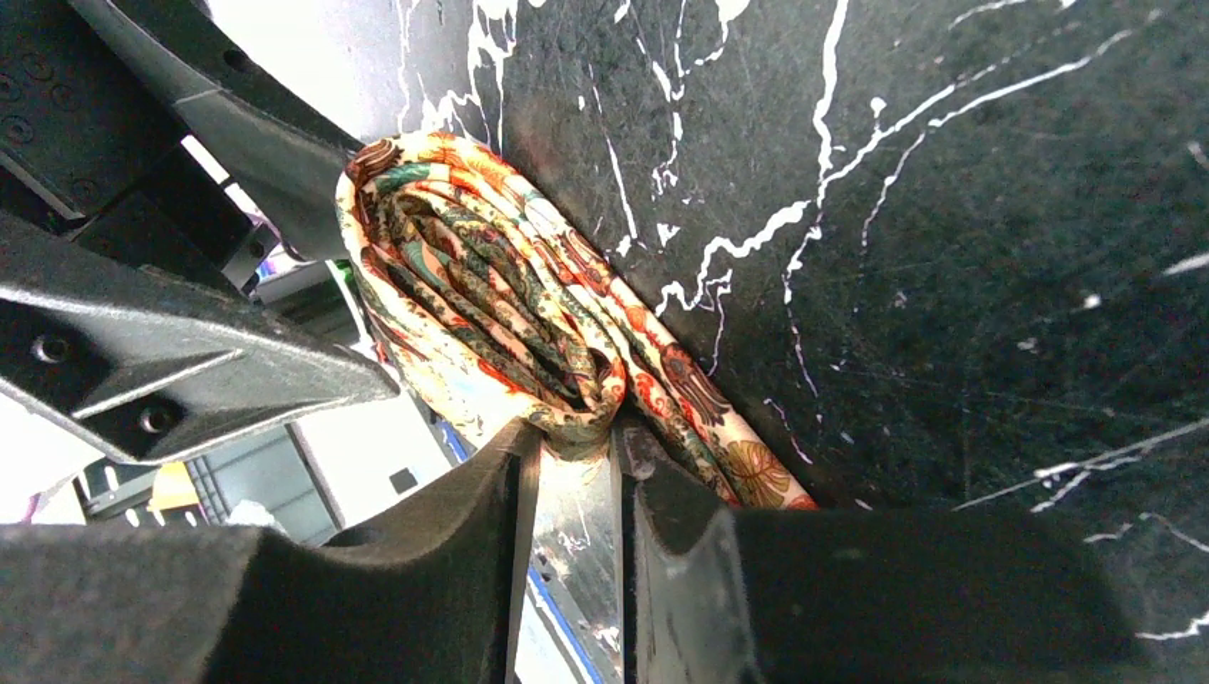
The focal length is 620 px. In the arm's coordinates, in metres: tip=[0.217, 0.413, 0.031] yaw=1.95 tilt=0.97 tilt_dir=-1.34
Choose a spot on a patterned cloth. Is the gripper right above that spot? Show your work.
Patterned cloth: pixel (518, 334)
Where the gripper would land: (572, 421)
Offset right in the image ≈ -0.019 m
Offset up in the image ≈ 0.016 m
Image right, in the arm's axes = (cos(yaw), sin(yaw)) = (cos(1.95), sin(1.95)) = (-0.370, 0.929)
Image up, in the arm's axes = (-sin(yaw), cos(yaw)) = (-0.929, -0.370)
Move = offset right * image right + offset up * image up = -0.019 * (-0.370, 0.929) + 0.016 * (-0.929, -0.370) = (-0.008, -0.024) m
New position = tip + move = (0.217, 0.413) + (-0.008, -0.024) = (0.209, 0.389) m
Length of the move = sqrt((-0.008)^2 + (-0.024)^2) = 0.025 m
Lined up (within 0.02 m)? 0.025 >= 0.02, so no
